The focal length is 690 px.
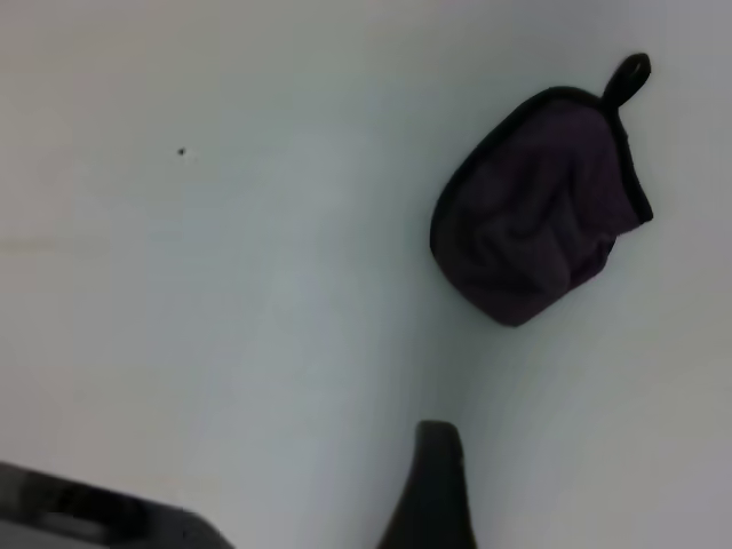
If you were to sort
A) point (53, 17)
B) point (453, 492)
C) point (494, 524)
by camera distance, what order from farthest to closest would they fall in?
1. point (494, 524)
2. point (53, 17)
3. point (453, 492)

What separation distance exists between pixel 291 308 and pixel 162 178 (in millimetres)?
120

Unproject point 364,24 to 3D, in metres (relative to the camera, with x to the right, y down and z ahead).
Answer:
(0.003, -0.163, 0.445)

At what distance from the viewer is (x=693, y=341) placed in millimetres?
479

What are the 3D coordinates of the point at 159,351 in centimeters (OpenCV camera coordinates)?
(-13.6, 4.9, 47.6)

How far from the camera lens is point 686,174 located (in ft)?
1.517

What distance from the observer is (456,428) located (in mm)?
486

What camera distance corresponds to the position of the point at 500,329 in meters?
0.477

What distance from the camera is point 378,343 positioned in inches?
18.77

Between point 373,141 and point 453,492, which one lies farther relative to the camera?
point 373,141

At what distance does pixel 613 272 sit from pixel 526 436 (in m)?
0.128

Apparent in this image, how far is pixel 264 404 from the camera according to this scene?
1.582 feet

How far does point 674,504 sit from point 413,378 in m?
0.207

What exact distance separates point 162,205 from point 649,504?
0.395 m

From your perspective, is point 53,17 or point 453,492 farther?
point 53,17

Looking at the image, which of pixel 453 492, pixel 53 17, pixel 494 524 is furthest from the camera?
pixel 494 524

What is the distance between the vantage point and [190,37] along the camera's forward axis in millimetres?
445

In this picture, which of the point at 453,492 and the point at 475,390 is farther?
the point at 475,390

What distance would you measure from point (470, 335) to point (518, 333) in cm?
3.3

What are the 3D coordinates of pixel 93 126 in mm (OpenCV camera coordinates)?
(-172, -100, 453)

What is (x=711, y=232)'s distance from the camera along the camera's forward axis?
1.537ft

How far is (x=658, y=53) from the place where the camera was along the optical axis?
17.72 inches

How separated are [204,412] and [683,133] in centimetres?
37.0
